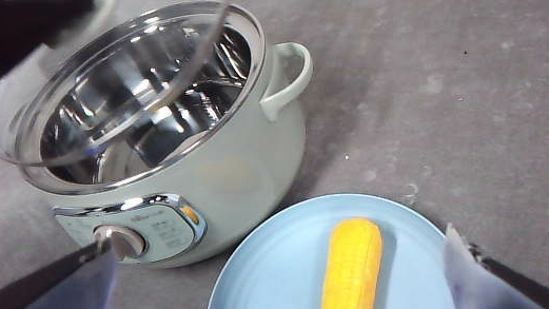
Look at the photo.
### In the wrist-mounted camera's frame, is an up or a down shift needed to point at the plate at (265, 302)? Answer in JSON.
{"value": "down"}

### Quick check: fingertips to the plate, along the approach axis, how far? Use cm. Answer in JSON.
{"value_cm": 20.5}

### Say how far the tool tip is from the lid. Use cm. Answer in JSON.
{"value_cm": 41.5}

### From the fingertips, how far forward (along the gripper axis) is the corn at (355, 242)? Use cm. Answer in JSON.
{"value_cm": 19.6}

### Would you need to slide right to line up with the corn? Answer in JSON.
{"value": true}

